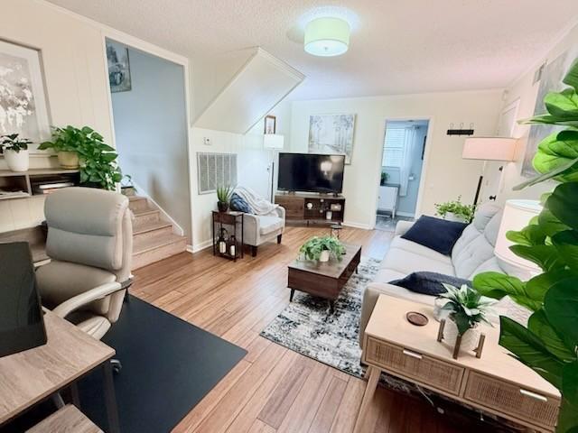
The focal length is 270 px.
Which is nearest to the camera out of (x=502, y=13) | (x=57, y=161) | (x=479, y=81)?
(x=502, y=13)

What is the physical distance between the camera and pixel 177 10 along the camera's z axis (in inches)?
82.0

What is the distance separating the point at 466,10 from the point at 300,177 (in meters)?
3.53

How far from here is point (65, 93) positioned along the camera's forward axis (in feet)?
7.63

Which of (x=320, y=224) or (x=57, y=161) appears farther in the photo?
(x=320, y=224)

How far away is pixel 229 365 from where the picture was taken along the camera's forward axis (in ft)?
5.94

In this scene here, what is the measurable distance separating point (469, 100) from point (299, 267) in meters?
3.94

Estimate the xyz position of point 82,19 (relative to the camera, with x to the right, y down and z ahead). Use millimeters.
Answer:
(-1792, -1713, 2320)

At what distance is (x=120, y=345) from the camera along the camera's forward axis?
198cm

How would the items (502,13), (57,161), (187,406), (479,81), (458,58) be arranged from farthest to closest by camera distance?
(479,81)
(458,58)
(57,161)
(502,13)
(187,406)

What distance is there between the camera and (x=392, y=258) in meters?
2.54

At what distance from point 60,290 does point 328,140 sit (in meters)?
4.80

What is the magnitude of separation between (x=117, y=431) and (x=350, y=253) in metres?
2.27

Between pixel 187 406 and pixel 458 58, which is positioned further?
pixel 458 58

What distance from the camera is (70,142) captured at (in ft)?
7.17

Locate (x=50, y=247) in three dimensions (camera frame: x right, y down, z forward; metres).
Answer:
(-1.51, 0.20, 1.69)

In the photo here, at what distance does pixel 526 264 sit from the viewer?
3.63 ft

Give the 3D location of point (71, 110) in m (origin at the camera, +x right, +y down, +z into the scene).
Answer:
(-1.94, -0.95, 2.39)

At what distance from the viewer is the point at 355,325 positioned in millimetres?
2252

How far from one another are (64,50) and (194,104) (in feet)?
4.23

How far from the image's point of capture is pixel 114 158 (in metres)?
2.41

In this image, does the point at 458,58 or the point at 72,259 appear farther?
the point at 458,58

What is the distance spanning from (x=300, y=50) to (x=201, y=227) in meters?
2.56
